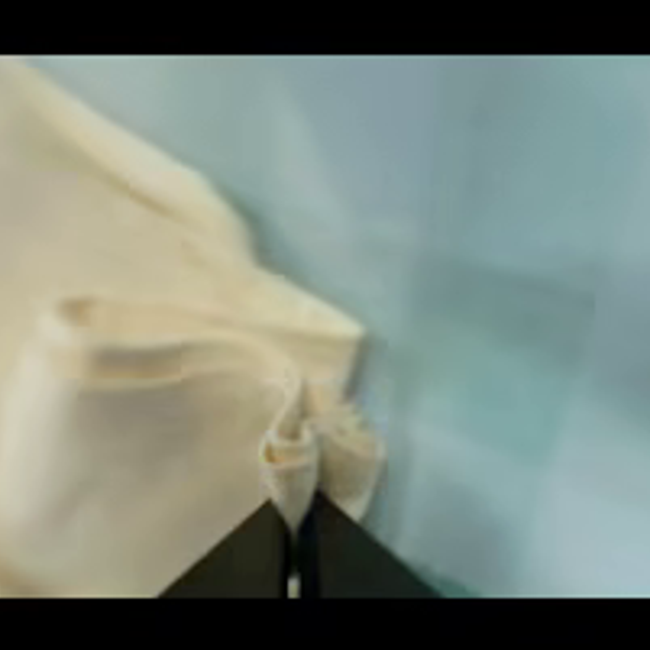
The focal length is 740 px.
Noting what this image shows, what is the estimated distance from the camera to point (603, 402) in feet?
0.524

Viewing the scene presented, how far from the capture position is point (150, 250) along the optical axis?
0.202 meters

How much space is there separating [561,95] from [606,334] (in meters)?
0.048

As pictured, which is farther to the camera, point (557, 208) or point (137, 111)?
point (137, 111)

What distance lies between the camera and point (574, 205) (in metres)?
0.149

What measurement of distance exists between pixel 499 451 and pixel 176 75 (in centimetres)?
12.6

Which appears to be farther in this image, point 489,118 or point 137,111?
point 137,111

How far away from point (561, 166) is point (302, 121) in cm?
6.2

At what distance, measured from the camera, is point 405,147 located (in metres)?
0.165

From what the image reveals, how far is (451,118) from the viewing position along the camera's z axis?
0.158 metres

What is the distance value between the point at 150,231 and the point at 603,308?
117 mm

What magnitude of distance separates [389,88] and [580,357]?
7.0 centimetres

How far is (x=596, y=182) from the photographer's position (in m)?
0.146

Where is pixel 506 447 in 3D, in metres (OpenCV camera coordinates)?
(0.043, 0.029, 0.176)

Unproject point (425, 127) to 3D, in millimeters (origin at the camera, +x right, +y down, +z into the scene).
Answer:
(21, -42, 161)

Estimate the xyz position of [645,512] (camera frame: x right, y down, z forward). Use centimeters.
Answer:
(6.9, 4.1, 16.2)

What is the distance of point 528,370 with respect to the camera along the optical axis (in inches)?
6.57

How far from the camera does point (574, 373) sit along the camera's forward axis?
0.161 meters

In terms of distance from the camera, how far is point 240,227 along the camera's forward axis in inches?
7.76
